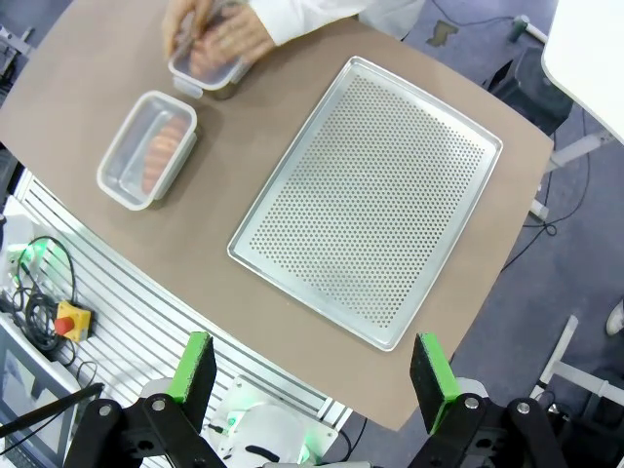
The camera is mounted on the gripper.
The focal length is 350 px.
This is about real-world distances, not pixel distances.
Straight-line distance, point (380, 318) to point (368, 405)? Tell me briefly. About 14.8 centimetres, straight-line.
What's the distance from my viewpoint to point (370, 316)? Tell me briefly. Depth: 53.8 centimetres.
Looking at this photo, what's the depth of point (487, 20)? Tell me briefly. 145.0 centimetres, roughly.
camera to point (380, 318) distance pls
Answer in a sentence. It's 53.7 centimetres away.
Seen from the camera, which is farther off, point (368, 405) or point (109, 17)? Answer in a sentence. That would be point (109, 17).
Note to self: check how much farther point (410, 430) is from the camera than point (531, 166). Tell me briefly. Close to 80.9 centimetres.
